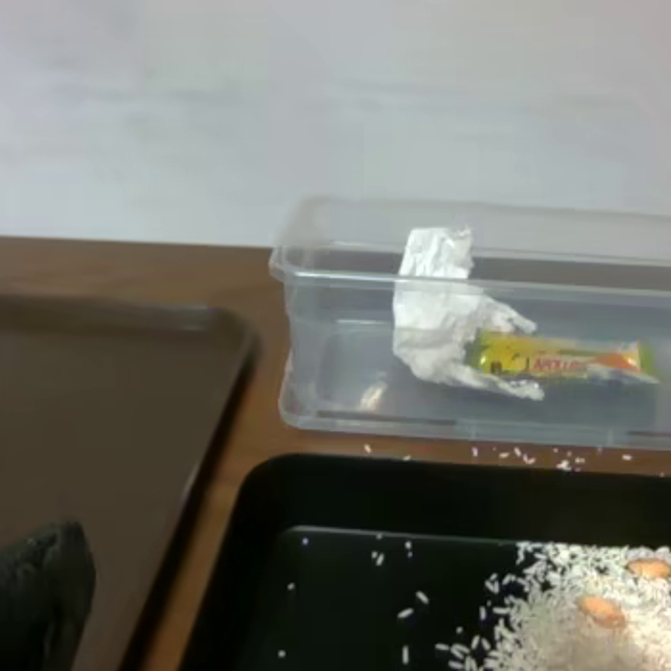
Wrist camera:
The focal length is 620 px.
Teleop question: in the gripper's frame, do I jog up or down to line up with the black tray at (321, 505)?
It's down in the gripper's frame.
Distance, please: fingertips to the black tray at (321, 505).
22.0 cm in a straight line.
